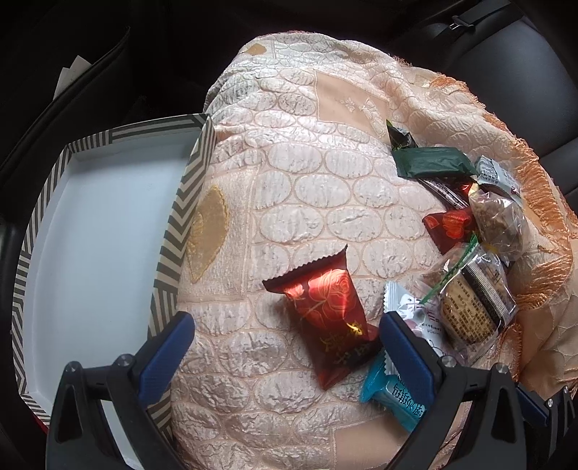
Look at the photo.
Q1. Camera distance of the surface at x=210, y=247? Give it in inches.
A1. 5.8 inches

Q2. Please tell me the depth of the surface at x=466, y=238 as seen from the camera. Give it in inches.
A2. 5.2 inches

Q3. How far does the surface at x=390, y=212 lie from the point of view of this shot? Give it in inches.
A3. 6.3 inches

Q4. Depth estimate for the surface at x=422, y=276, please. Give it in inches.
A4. 5.6 inches

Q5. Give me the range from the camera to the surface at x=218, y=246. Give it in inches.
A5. 5.8 inches

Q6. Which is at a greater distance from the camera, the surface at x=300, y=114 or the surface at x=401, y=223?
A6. the surface at x=300, y=114

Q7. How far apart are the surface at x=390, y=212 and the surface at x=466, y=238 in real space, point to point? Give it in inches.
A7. 2.7 inches

